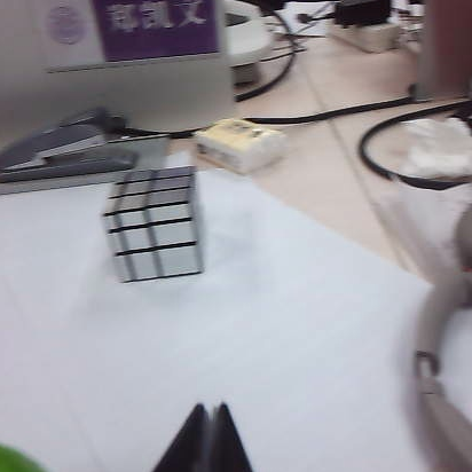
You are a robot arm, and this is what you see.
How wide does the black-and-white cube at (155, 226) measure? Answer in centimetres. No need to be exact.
Approx. 6 cm.
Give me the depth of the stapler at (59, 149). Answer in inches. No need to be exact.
Approx. 20 in.
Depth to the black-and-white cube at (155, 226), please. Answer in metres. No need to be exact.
Approx. 0.34 m.
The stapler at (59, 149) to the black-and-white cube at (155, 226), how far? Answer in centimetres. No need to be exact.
Approx. 22 cm.
